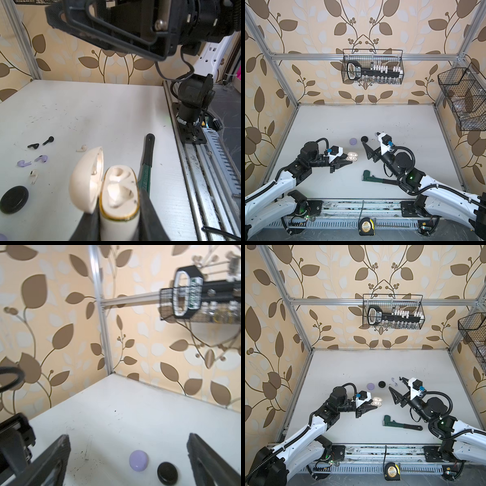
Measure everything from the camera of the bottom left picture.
how wide the closed lavender case seen at (x=138, y=460) is in inches? Roughly is fine. Return JSON. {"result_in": 2}
What is the depth value of the closed lavender case seen at (x=138, y=460) in inches? Roughly is fine. Return JSON. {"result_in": 14}
